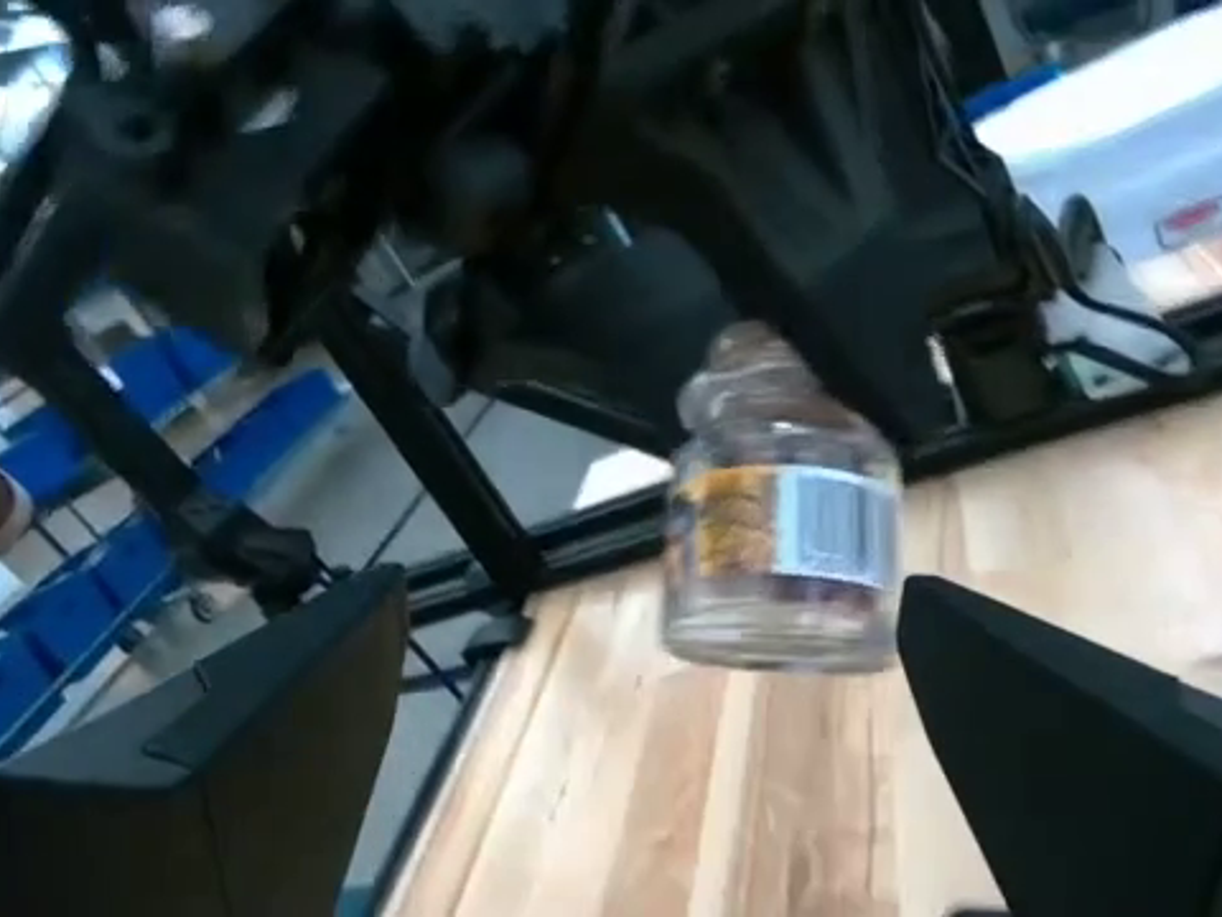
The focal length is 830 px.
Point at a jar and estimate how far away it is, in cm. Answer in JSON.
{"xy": [785, 497], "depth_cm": 13.2}
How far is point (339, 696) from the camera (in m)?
0.08
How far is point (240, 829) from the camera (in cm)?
6.4
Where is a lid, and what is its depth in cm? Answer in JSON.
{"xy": [1164, 72], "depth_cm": 128.0}
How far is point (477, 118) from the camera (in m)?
0.14
